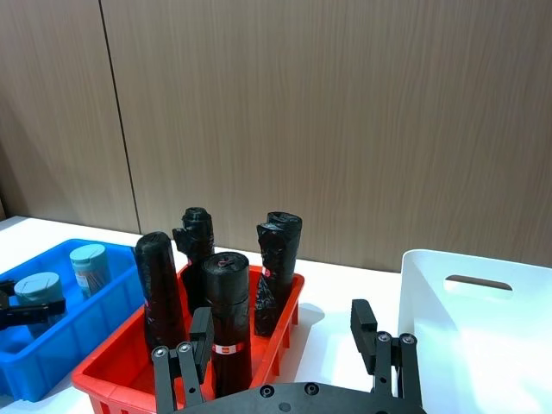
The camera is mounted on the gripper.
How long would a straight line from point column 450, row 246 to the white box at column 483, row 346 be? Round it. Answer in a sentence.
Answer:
The estimated distance from the white box at column 483, row 346 to point column 450, row 246 is 17 cm.
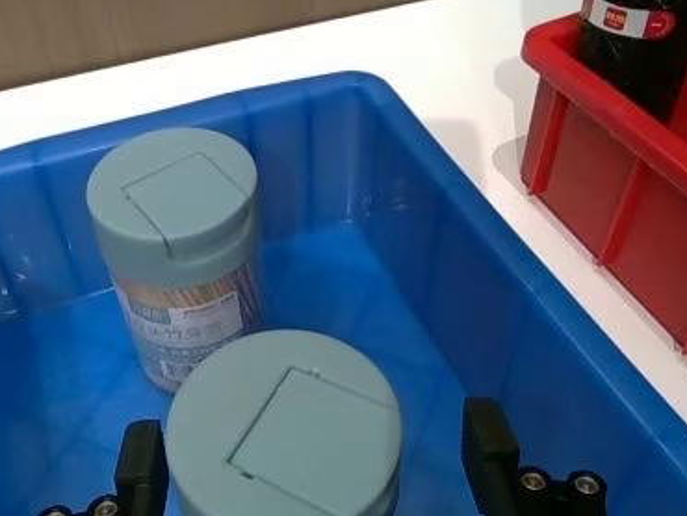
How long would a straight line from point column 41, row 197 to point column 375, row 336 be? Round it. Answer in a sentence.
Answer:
The estimated distance from point column 375, row 336 to point column 41, row 197 is 13 cm.
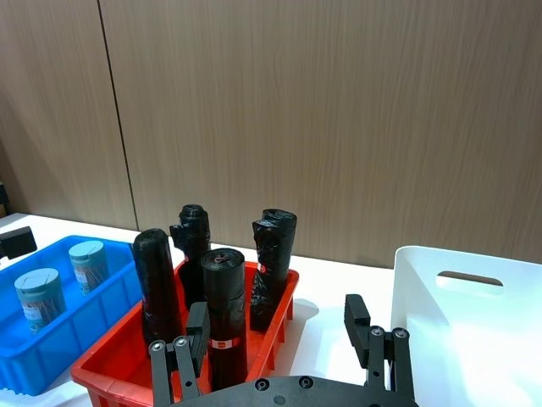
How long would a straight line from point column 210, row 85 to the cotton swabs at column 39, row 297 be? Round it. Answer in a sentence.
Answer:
The estimated distance from the cotton swabs at column 39, row 297 to point column 210, row 85 is 42 cm.
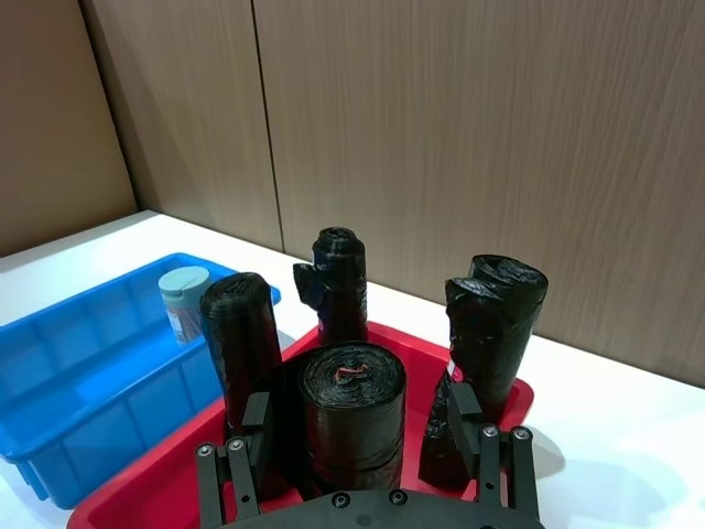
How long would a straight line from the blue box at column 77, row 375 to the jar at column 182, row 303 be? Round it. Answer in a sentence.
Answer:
The estimated distance from the jar at column 182, row 303 to the blue box at column 77, row 375 is 13 cm.
